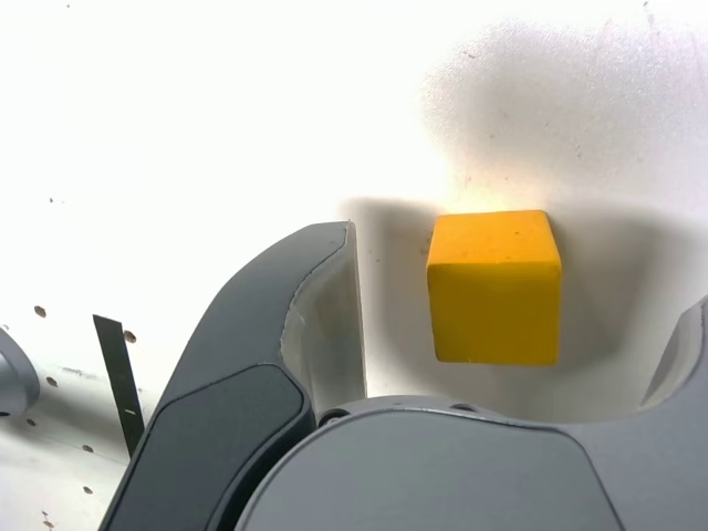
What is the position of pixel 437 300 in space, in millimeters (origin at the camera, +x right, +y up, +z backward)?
(28, -11, -139)

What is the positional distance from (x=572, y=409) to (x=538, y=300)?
0.329 feet

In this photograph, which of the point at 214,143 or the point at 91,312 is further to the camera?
the point at 91,312

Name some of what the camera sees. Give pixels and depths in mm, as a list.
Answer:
- yellow cube (495, 285): 132 mm

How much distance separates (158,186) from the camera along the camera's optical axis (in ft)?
0.65

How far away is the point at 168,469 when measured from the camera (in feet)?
0.20

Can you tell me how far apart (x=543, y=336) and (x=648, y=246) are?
59 millimetres

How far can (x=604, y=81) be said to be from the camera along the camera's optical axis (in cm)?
13.4

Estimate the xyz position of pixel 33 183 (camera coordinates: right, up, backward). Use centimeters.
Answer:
(-16.1, 4.2, -21.7)

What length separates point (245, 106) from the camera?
6.65 inches

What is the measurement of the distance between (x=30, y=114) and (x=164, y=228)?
0.256 feet

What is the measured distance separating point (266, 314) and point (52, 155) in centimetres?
18.5

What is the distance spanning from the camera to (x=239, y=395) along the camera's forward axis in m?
0.07

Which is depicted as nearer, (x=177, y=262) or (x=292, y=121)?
(x=292, y=121)

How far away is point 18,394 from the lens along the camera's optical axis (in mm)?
301

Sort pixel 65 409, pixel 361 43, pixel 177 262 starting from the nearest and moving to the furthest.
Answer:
pixel 361 43, pixel 177 262, pixel 65 409

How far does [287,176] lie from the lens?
0.587 ft

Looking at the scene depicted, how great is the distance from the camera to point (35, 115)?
0.20 m
